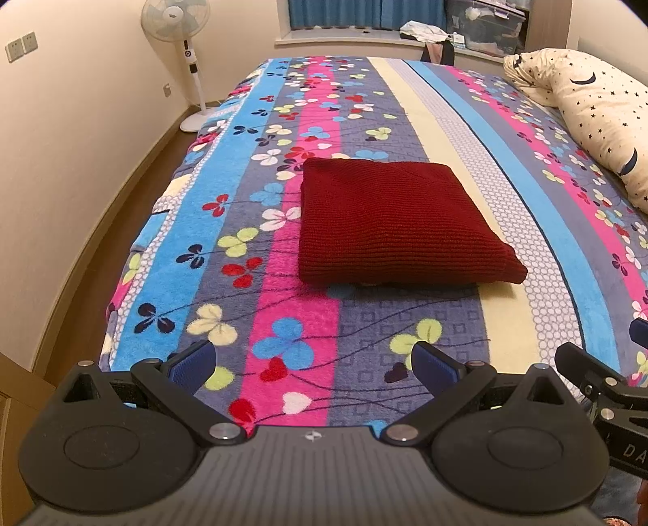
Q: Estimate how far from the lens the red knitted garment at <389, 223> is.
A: 38.9cm
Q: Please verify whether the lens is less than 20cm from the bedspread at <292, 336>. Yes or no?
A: no
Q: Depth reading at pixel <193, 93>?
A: 185.3cm
